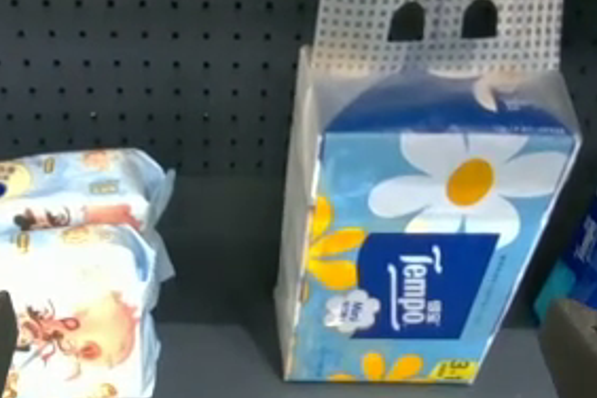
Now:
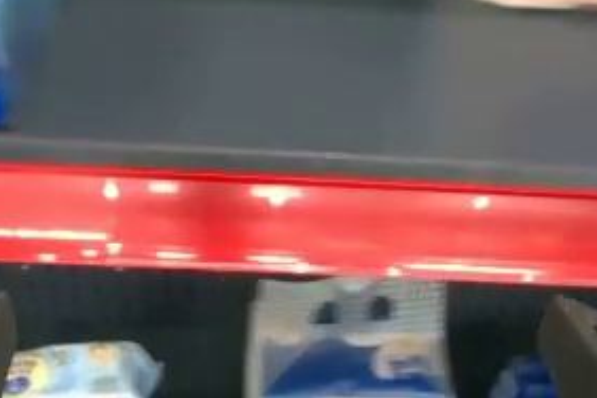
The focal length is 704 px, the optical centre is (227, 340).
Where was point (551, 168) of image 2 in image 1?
out of view
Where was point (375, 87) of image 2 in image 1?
out of view
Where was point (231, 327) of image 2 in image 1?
[253, 174]
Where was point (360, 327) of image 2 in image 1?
[453, 49]
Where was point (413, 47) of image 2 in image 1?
out of view
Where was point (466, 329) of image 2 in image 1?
hidden
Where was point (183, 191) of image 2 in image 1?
out of view
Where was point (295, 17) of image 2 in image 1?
out of view
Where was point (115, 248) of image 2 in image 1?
out of view
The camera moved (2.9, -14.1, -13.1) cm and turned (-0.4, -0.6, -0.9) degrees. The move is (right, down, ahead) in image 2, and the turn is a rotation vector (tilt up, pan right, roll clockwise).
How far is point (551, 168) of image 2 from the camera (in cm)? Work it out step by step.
In image 1: out of view, so can't triangulate
Estimated depth ≈ 28.4 cm
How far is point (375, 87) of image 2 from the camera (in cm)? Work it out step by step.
In image 1: out of view, so can't triangulate
Estimated depth ≈ 31.9 cm
